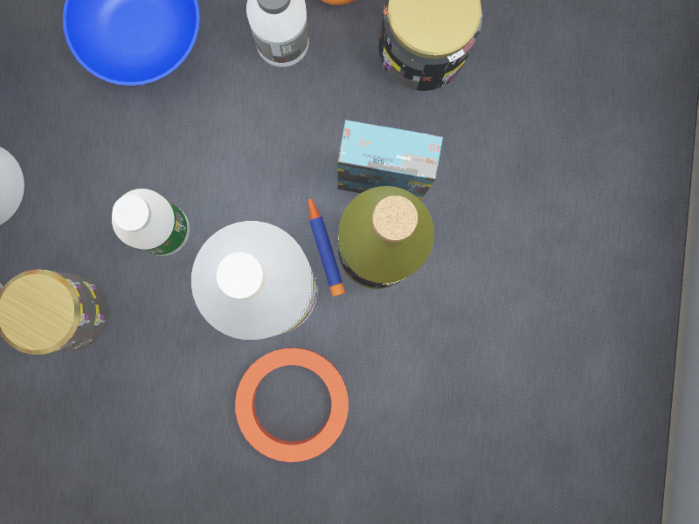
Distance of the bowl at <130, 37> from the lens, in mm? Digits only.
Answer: 925
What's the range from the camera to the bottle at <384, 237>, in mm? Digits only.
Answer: 618
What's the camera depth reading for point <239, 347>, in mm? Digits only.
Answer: 912
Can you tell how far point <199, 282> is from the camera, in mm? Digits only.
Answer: 667
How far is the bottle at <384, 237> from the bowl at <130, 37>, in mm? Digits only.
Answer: 443
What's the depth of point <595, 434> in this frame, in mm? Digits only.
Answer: 911
